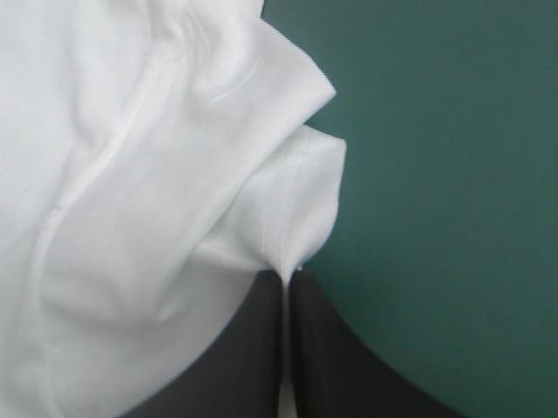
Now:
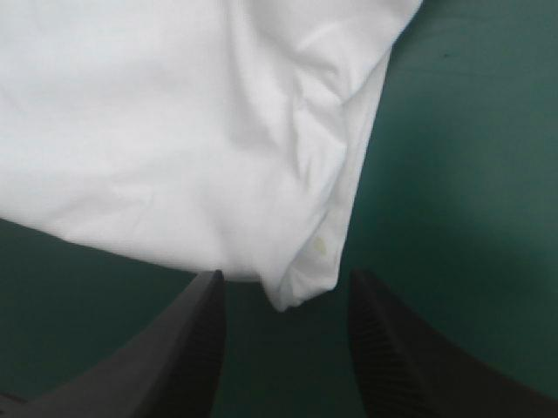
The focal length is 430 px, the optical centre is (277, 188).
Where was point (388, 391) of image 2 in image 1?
on the gripper
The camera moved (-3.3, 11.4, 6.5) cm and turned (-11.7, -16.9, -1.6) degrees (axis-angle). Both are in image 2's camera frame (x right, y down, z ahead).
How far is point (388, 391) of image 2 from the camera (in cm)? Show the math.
Same point in image 1: it moves with the camera, so can't triangulate
Depth ≈ 8.5 cm
